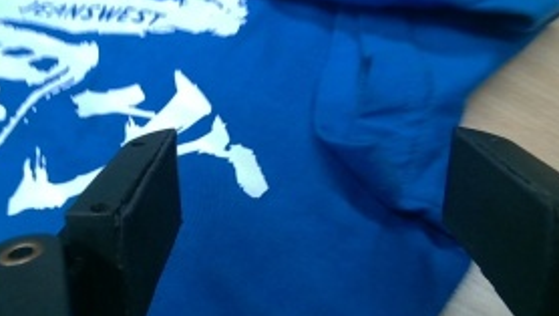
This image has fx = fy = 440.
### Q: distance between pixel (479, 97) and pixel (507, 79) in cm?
Roughly 1.5 cm in a straight line.

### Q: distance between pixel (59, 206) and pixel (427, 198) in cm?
Roughly 11.4 cm in a straight line.

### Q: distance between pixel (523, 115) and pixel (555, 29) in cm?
Roughly 4.8 cm in a straight line.

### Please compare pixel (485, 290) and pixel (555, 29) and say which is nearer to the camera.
Pixel (485, 290).

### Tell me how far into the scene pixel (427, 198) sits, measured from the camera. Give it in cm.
Approximately 13.6 cm.

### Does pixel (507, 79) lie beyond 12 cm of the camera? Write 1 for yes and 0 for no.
1

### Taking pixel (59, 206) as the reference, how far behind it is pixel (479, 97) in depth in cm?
Close to 2.4 cm.

